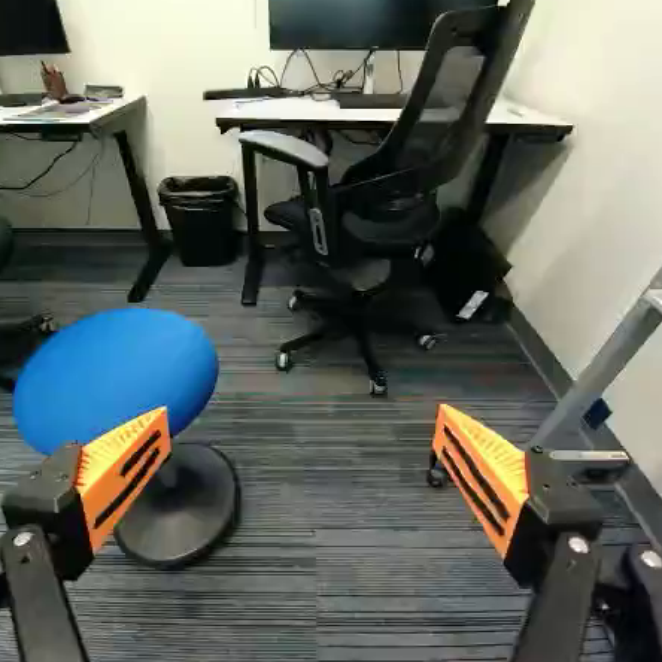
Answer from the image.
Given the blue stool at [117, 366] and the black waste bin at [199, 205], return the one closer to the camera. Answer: blue stool
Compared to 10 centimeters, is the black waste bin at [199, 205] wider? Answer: yes
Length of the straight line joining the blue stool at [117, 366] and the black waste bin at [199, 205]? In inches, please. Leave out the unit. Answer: 53.8
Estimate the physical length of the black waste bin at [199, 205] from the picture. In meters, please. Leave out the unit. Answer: 0.448
